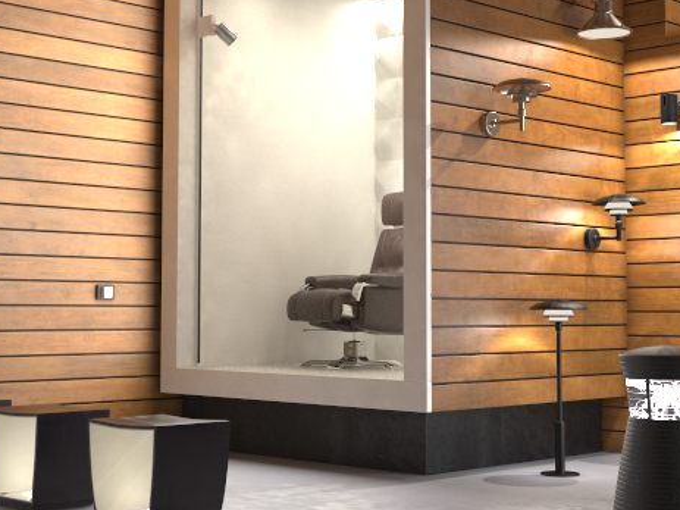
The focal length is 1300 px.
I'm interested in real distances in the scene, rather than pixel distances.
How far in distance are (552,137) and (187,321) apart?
7.59 feet

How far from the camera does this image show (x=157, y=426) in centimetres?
457

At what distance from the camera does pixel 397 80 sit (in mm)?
8556

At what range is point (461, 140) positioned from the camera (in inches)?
250

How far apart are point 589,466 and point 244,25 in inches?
129

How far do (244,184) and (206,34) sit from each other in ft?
3.04

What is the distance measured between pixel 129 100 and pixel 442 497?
123 inches

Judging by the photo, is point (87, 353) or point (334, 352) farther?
point (334, 352)

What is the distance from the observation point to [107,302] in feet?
23.9

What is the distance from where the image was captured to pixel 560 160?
6931mm

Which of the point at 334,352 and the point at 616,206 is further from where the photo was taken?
the point at 334,352

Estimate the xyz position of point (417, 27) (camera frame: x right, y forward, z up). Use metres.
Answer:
(0.37, 6.20, 1.09)

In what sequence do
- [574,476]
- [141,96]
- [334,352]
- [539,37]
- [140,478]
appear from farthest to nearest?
[334,352] > [141,96] > [539,37] > [574,476] > [140,478]

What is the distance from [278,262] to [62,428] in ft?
9.80

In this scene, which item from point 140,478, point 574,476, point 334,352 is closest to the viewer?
point 140,478

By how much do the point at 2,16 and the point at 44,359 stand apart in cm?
184

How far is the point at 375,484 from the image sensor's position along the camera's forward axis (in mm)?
6019

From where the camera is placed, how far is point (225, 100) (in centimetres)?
772

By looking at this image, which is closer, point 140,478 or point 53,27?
point 140,478

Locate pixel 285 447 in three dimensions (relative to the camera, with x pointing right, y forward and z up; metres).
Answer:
(-0.29, 7.03, -1.04)

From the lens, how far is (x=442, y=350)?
244 inches

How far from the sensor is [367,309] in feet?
24.1

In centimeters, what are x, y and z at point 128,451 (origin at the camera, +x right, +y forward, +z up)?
(-81, 495, -75)
